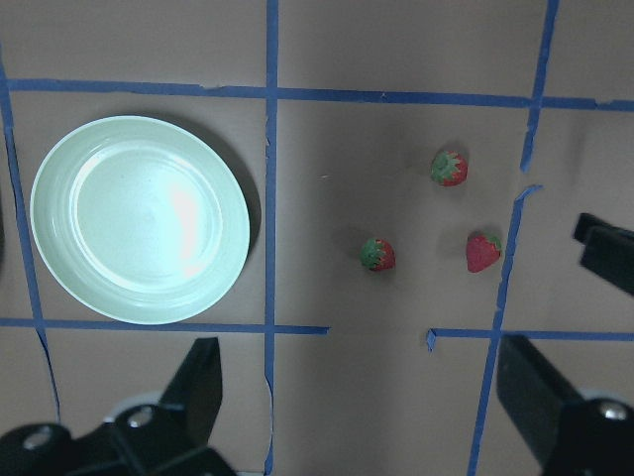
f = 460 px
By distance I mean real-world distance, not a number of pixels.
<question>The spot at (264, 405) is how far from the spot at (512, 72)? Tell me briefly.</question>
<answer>42 cm</answer>
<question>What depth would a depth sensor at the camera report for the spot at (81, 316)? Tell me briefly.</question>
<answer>About 47 cm.</answer>
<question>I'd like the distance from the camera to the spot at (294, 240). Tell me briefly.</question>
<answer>Estimated at 45 cm.</answer>
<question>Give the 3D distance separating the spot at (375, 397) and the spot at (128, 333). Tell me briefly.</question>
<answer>roughly 27 cm</answer>
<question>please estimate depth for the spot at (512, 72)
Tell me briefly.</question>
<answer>Maybe 41 cm.</answer>
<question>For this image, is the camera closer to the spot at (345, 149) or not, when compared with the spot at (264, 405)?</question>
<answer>yes</answer>
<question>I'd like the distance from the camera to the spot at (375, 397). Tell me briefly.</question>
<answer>Close to 51 cm.</answer>
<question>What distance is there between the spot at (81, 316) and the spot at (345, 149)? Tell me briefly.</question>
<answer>About 32 cm, straight-line.</answer>
